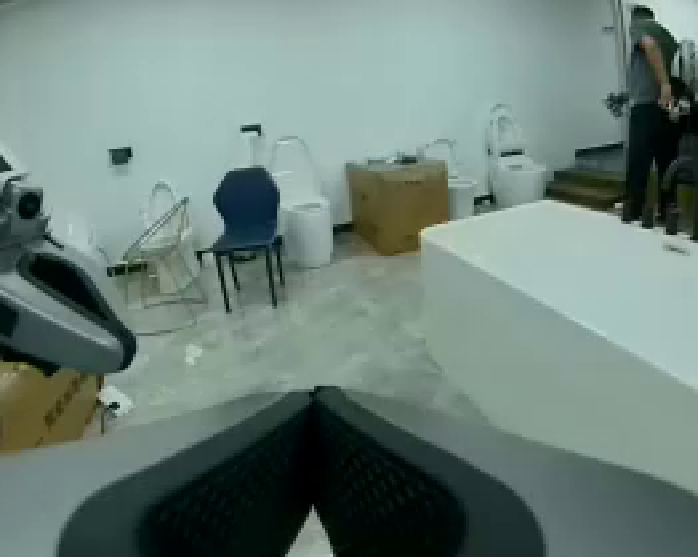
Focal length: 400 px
which nearer the point at (640, 339) vs the point at (283, 99): The point at (640, 339).
closer to camera (the point at (555, 318) vs the tub seen at (667, 329)): The tub seen at (667, 329).
depth reading for the point at (576, 22): 3.76 metres.
measured depth of the point at (358, 150): 3.57 metres.
est. distance the tub seen at (667, 329) to the point at (555, 318): 0.27 metres.
est. distance the point at (576, 22) to the point at (358, 150): 3.14 metres.
the point at (480, 206) distance to camera: 4.07 metres.
